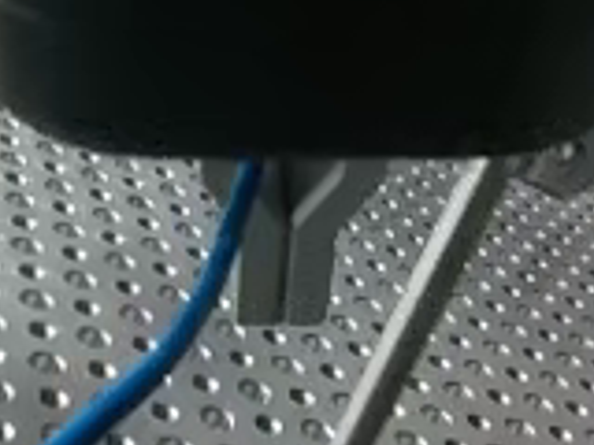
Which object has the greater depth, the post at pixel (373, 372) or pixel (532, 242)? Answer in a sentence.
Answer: Given the post at pixel (373, 372) and pixel (532, 242), the farther one from the lens is pixel (532, 242).
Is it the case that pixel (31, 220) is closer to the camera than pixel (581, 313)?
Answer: Yes
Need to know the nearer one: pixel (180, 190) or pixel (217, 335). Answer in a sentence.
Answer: Looking at pixel (180, 190) and pixel (217, 335), what sits nearer the lens is pixel (217, 335).
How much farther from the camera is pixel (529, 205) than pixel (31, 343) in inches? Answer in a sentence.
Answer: The offset in depth of pixel (529, 205) relative to pixel (31, 343) is 9.4 inches.
